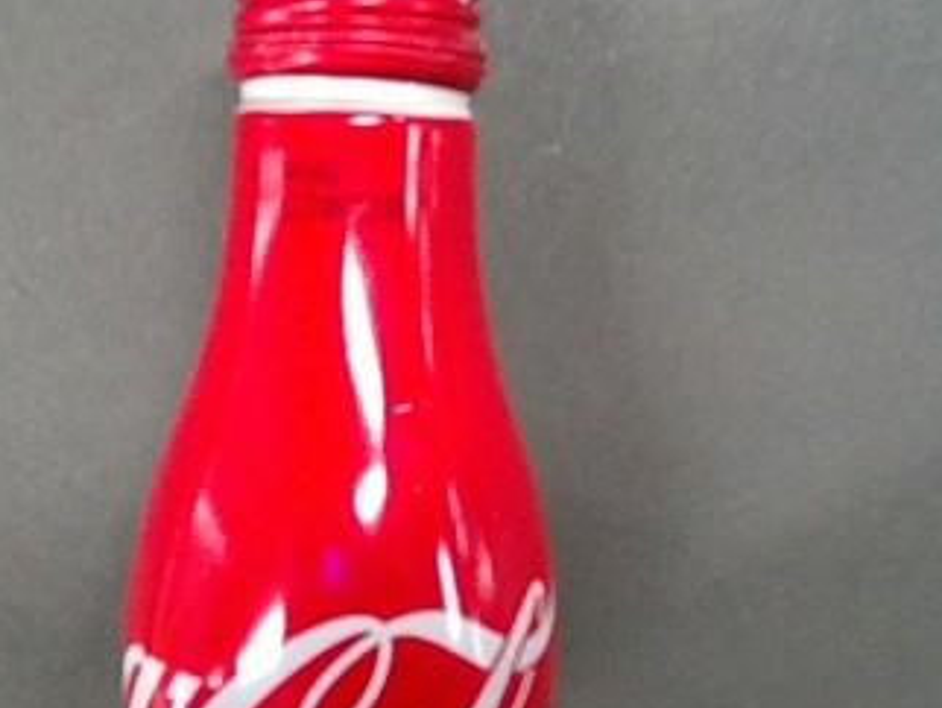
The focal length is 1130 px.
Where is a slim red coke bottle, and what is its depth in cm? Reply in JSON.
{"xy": [343, 592], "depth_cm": 10.6}
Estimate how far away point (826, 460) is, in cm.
16.2
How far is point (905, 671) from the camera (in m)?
0.166
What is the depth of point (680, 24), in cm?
15.3
